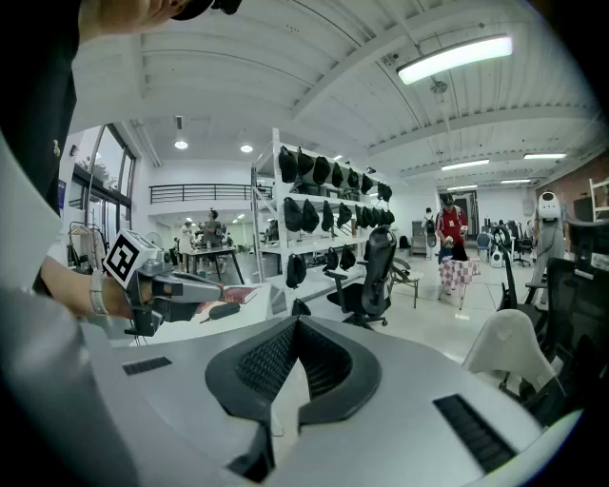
Depth ordering question: pixel (310, 180) in front of pixel (173, 214) relative to the camera?
yep

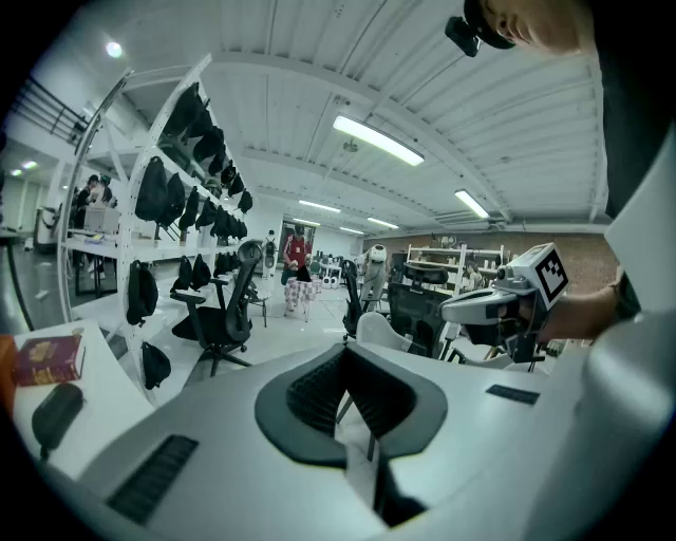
Depth ordering question: pixel (251, 140) in front of pixel (210, 341) relative to the camera?
nope

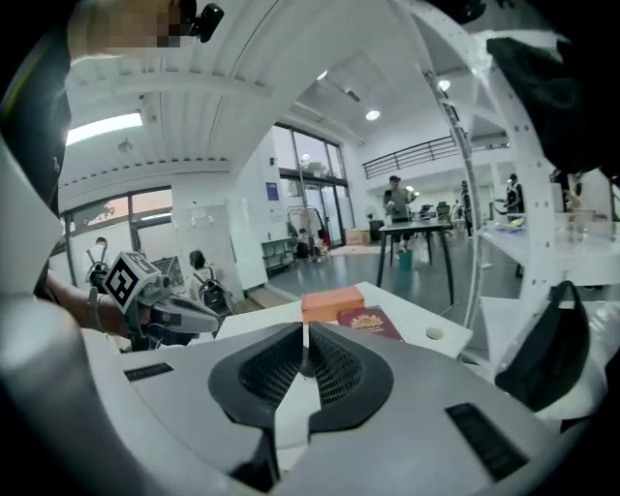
Depth ordering question: pixel (422, 151) in front of pixel (241, 236) relative to the camera?
nope

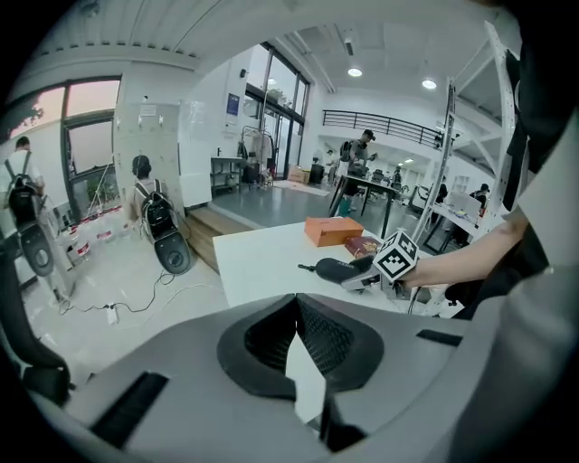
Depth ordering question: pixel (193, 297) in front of pixel (280, 131) relative to the camera?
yep

